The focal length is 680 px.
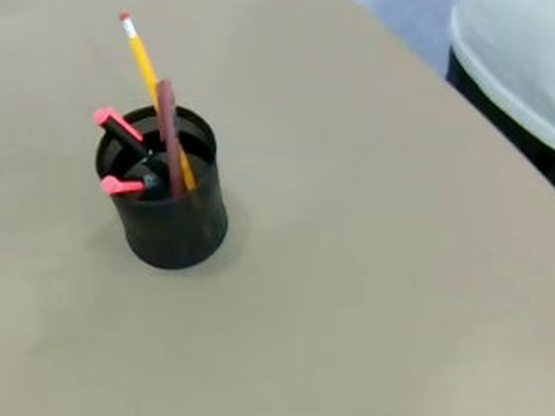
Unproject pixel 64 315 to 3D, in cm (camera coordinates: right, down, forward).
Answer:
(-16.1, 8.1, 49.6)

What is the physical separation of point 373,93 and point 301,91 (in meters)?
0.064

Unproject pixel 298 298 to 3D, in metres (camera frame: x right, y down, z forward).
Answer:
(0.016, 0.066, 0.503)

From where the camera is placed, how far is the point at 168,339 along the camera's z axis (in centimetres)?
48.6

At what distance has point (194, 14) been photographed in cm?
66.1

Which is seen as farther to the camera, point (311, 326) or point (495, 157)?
point (495, 157)

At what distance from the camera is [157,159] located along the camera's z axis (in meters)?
0.460

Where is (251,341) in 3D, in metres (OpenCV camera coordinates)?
(-0.018, 0.096, 0.485)

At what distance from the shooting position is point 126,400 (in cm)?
46.3

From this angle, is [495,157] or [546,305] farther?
[495,157]

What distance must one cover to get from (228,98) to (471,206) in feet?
0.750

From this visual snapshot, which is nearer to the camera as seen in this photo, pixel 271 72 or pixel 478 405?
pixel 478 405

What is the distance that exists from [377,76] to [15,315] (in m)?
0.376

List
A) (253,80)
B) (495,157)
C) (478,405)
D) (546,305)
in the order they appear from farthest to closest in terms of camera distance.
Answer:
(253,80) > (495,157) > (546,305) > (478,405)

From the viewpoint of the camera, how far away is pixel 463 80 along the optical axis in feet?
2.666

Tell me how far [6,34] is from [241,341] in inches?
16.34

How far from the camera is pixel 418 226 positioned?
1.751 ft

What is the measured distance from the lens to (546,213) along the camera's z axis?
53.9 centimetres

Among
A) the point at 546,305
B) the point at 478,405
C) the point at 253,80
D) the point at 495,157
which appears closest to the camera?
the point at 478,405

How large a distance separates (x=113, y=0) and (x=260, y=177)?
272 mm

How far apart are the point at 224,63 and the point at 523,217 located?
0.977 feet

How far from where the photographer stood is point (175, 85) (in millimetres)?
612

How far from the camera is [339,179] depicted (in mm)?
556
